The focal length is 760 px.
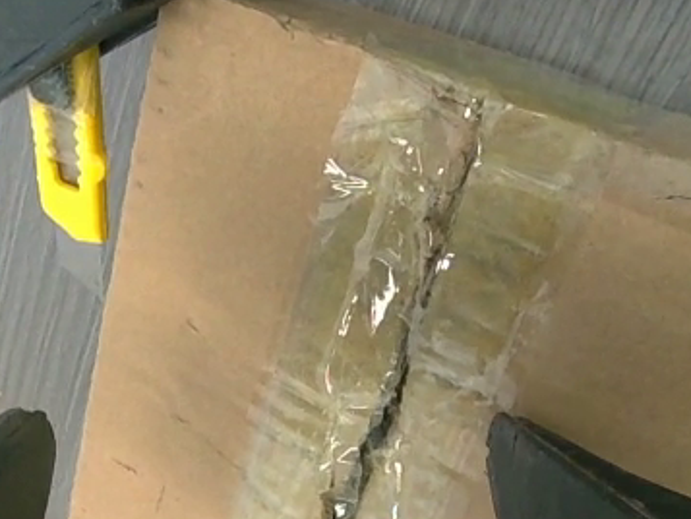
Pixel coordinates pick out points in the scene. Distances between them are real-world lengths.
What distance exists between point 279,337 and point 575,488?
3.16 inches

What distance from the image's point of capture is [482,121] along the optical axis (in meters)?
0.14

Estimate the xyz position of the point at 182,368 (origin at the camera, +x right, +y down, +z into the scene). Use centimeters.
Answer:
(-4.1, 2.7, 18.7)

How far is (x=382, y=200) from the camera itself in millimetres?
153

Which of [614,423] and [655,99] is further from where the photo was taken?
[655,99]

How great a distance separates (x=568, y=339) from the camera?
0.14 meters

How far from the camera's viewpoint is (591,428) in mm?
141

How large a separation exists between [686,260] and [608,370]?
0.02 meters

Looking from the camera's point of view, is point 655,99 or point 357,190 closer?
point 357,190

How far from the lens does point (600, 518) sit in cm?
9.9

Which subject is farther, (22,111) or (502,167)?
(22,111)

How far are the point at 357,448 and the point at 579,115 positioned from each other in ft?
0.27

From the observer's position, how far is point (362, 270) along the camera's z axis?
0.517 feet

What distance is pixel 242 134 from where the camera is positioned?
167 millimetres

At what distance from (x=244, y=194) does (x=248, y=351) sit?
0.119 ft

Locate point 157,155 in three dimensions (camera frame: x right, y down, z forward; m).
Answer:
(-0.044, -0.024, 0.180)

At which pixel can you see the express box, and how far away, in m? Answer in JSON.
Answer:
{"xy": [229, 353], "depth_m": 0.178}

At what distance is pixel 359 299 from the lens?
159mm

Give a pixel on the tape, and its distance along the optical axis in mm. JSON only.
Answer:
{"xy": [391, 274], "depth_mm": 155}
